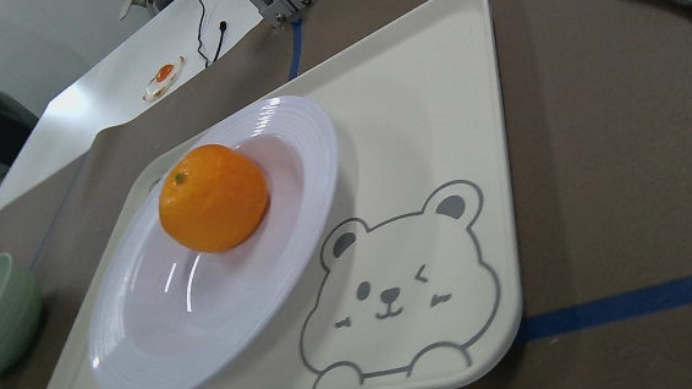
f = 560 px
The plate near <179, 310> is where the tray near <418, 251> has to end up. Which way does it move, left or right?
(1) left
(2) right
Answer: (1)
Look at the tray near <418, 251>: is the orange near <214, 192> to its left or its right in the photo?
(1) right
(2) left
Answer: (2)
In image coordinates, must the tray near <418, 251> move up or down to reach the orange near <214, 192>?
(1) down
(2) up
Answer: (2)
In screen terms, is the plate near <179, 310> up or down from the tray near <418, 251>?
(1) up
(2) down
Answer: (2)
Would the gripper, opening to 5 inches, be too small for the orange near <214, 192>?
(1) Yes
(2) No
Answer: (2)
